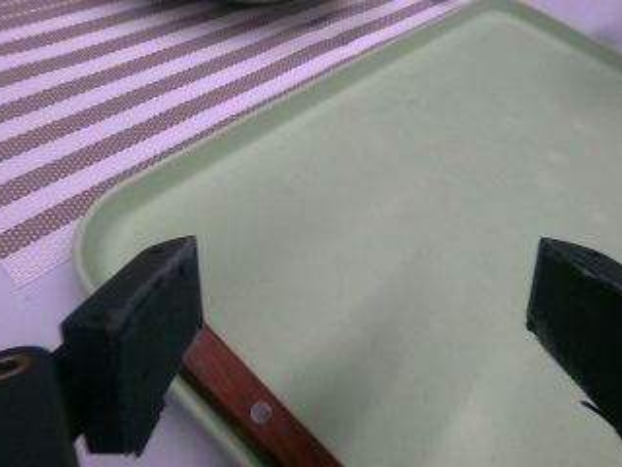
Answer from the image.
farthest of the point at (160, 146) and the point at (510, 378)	point at (160, 146)
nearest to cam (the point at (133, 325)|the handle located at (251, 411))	point at (133, 325)
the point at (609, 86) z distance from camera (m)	0.298
